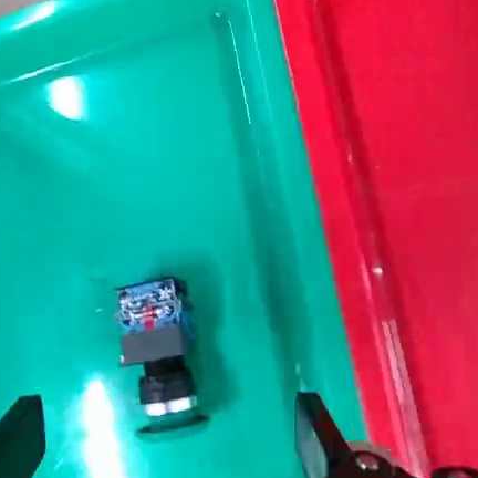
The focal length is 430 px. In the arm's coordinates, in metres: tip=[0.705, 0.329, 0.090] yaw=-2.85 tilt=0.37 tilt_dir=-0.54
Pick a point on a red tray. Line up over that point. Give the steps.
Red tray: at (421, 74)
Where the gripper would land: (219, 369)
Error right in the image ≈ 0.112 m
Error up in the image ≈ 0.155 m
Image right, in the arm's axes = (cos(yaw), sin(yaw)) = (cos(-2.85), sin(-2.85)) = (-0.958, -0.287)
Image up, in the arm's axes = (-sin(yaw), cos(yaw)) = (0.287, -0.958)
Move = error right × image right + error up × image up = 0.112 × (-0.958, -0.287) + 0.155 × (0.287, -0.958) = (-0.063, -0.181) m
Goal = tip + move = (0.705, 0.329) + (-0.063, -0.181) = (0.642, 0.148) m
Distance to move = √((-0.063)² + (-0.181)²) = 0.192 m
Lined up already (within 0.02 m)? 0.192 ≥ 0.02, so no
